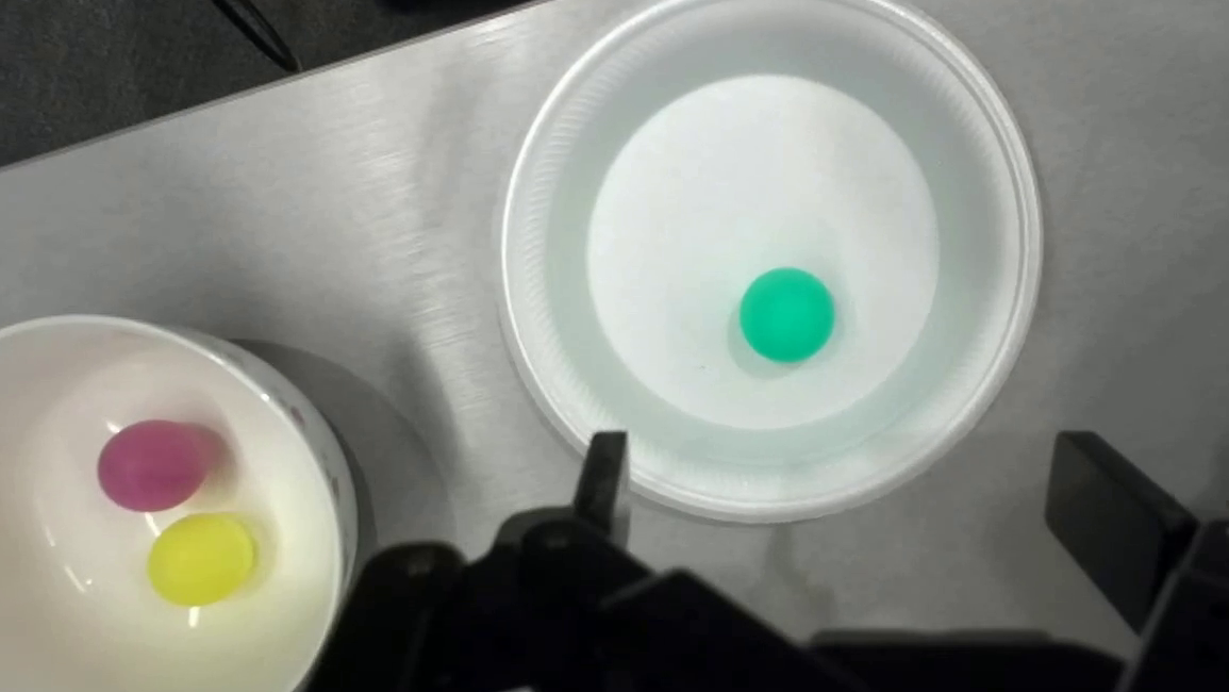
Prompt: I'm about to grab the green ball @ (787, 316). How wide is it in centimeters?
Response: Roughly 3.8 cm

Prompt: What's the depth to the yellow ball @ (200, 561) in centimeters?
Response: Roughly 33.8 cm

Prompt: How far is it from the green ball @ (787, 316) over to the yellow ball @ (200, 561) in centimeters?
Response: Roughly 27.3 cm

